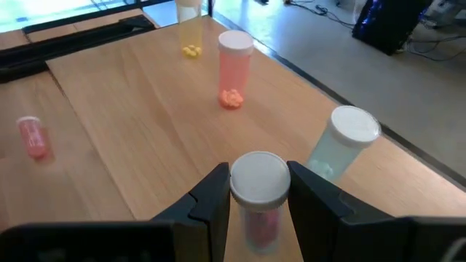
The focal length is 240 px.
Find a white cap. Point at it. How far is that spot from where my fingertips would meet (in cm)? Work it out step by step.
Where the fingertips would meet: pixel (260, 171), depth ≈ 10.9 cm
White cap: pixel (261, 179), depth ≈ 9.7 cm
Ahead = object depth - fingertip depth = 9.7 - 10.9 = -1.2 cm
Right of the fingertips ≈ -0.1 cm
Down from the fingertips ≈ 0.1 cm
Distance = √(ahead² + right² + down²) = √((-1.2)² + (-0.1)² + 0.1²) = 1.2 cm
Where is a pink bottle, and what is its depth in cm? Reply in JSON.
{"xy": [235, 40], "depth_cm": 16.9}
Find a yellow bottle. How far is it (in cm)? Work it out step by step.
Location: (191, 21)
Opposite edges: (179, 29), (201, 28)
Span in pixels = √((201 - 179)² + (29 - 28)²) = 22 px
Actual span ≈ 2.2 cm
Depth = focal length × actual span / span in pixels = 240 × 2.2 / 22 = 24.0 cm
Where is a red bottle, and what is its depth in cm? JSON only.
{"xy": [30, 126], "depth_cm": 33.1}
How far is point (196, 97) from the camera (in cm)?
21.6
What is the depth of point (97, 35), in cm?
50.5
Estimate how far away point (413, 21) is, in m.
2.038
